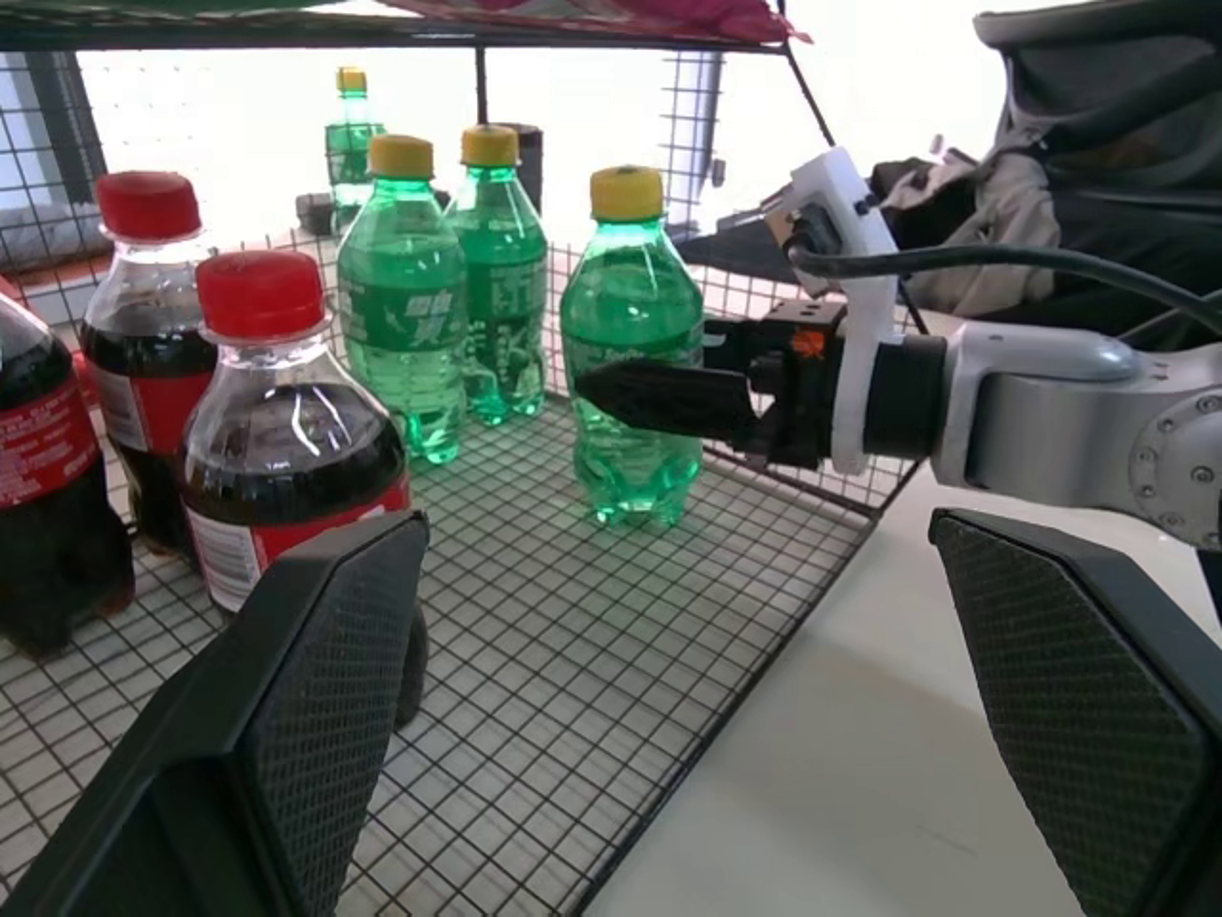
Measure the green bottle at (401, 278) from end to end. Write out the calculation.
Physical span ≈ 14.7 cm
Endpoints: (396, 136), (408, 447)
Apparent span = √((408 − 396)² + (447 − 136)²) = 311 px
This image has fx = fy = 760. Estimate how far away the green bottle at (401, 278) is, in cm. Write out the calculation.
Distance = focal length × physical span ÷ apparent span = 760 × 14.7 ÷ 311 = 35.9 cm
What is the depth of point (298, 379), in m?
0.20
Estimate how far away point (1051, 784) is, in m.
0.08
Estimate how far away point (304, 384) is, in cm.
20.4
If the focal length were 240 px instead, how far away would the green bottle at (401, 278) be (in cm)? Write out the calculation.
Distance = focal length × physical span ÷ apparent span = 240 × 14.7 ÷ 311 = 11.3 cm
